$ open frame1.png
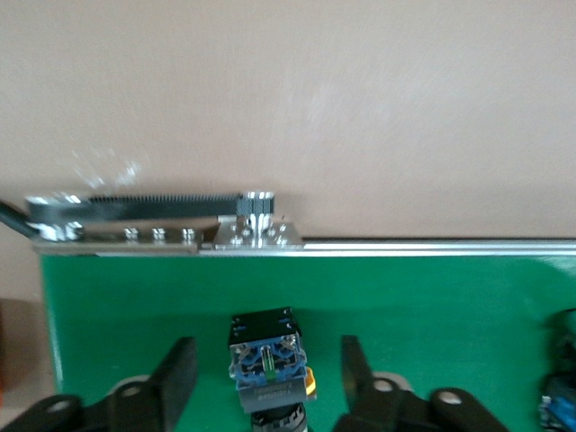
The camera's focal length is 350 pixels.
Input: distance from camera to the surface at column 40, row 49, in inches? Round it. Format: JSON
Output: {"result_in": 8}
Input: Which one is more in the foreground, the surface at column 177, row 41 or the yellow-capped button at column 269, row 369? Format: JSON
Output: {"result": "yellow-capped button at column 269, row 369"}
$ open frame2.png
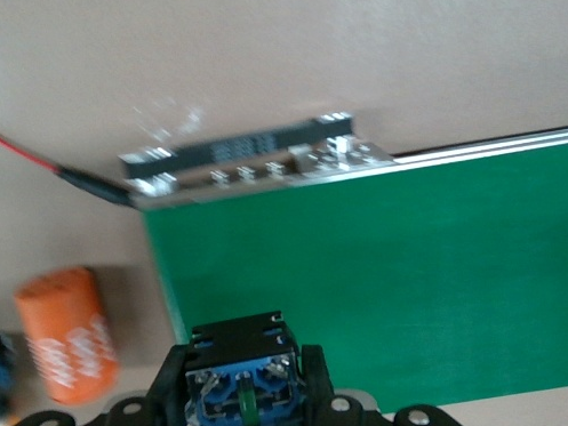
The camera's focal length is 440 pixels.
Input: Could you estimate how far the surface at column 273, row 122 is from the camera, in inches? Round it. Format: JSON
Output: {"result_in": 11}
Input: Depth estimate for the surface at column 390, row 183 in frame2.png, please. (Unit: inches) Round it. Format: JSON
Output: {"result_in": 9}
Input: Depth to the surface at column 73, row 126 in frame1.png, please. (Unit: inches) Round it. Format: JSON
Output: {"result_in": 9}
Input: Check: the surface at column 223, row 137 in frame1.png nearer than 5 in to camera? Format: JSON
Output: {"result": false}
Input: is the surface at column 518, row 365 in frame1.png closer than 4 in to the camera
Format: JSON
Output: {"result": false}
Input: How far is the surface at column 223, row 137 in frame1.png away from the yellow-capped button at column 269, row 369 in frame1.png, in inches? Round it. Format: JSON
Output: {"result_in": 6}
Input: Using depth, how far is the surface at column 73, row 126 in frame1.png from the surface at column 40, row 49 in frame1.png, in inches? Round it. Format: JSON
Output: {"result_in": 2}
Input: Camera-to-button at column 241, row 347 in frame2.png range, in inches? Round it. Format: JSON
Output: {"result_in": 6}
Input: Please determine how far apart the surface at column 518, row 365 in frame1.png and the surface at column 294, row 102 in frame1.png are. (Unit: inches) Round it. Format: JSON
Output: {"result_in": 9}
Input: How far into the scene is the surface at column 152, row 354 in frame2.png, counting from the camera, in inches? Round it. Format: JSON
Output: {"result_in": 13}
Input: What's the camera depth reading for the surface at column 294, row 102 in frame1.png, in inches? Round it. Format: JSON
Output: {"result_in": 9}
